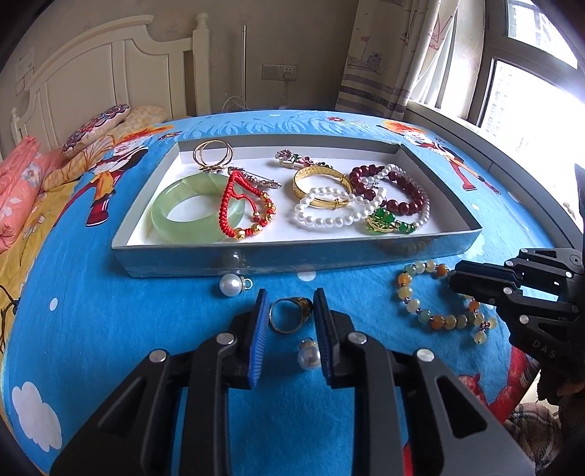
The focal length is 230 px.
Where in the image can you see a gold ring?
[290, 315]

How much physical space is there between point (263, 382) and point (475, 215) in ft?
0.986

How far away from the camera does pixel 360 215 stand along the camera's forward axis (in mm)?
167

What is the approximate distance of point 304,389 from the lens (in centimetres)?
9.7

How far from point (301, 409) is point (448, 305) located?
0.124 meters

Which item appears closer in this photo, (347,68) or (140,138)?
(140,138)

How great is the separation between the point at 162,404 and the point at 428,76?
3.158ft

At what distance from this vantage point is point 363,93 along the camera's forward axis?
0.754 m

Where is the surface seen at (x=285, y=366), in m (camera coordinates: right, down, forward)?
(-0.003, 0.066, 0.106)

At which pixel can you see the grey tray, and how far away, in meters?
(292, 256), 0.133 meters

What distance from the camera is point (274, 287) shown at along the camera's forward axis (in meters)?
0.140

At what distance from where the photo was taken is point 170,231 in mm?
142

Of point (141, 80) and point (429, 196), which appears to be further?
point (141, 80)

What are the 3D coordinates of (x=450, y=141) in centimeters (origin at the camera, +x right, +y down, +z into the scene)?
(44.7, -28.1, 47.7)

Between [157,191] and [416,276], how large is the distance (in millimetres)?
233

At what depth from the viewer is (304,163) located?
0.237m

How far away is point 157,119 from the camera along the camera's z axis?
76.7 centimetres

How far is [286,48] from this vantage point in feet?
2.645
